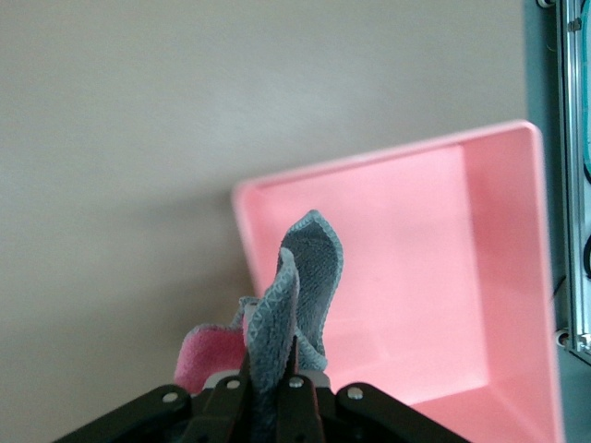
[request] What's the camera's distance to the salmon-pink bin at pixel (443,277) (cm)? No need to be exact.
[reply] Around 40 centimeters.
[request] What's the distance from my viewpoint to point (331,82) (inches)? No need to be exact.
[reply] Looks like 14 inches.
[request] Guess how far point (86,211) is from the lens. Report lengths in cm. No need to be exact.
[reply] Maybe 36 centimeters.
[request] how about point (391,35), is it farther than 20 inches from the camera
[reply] No.
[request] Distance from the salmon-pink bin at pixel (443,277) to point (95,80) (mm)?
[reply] My estimate is 413 millimeters.
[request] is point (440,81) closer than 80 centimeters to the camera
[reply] Yes.
